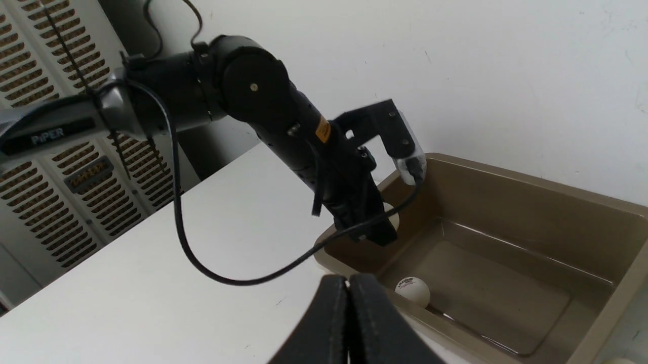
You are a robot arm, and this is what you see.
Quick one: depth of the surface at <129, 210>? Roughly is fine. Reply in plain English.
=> That's 1283 millimeters.
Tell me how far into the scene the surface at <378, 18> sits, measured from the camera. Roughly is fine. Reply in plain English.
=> About 569 millimeters.
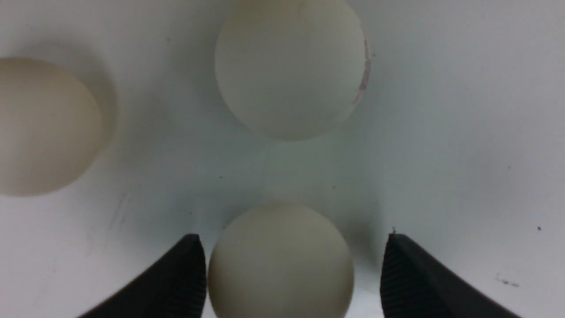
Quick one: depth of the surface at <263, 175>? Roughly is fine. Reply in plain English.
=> That's 135 millimeters.
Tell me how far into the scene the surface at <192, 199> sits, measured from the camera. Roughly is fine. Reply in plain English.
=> About 139 millimeters.
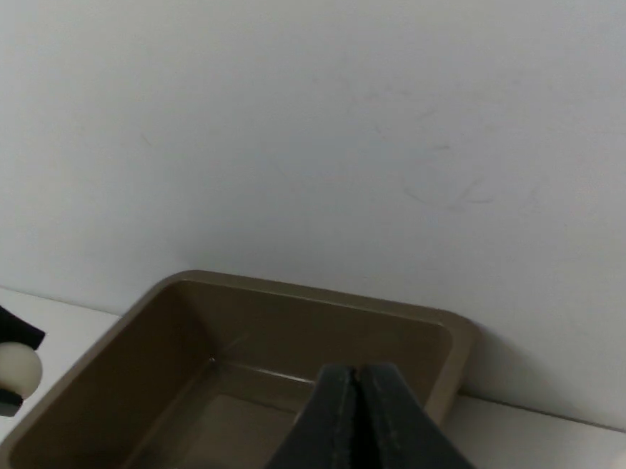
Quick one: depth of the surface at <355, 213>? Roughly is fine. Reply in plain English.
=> That's 473 millimeters.
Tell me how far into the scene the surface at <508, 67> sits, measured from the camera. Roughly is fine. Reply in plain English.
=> About 348 millimeters.
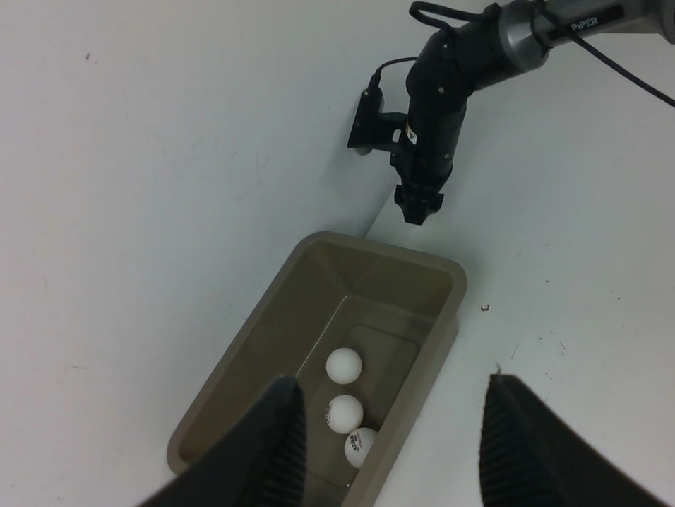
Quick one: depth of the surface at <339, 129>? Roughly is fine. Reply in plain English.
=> That's 766 millimeters.
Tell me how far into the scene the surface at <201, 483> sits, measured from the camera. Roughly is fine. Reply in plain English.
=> About 80 millimeters.
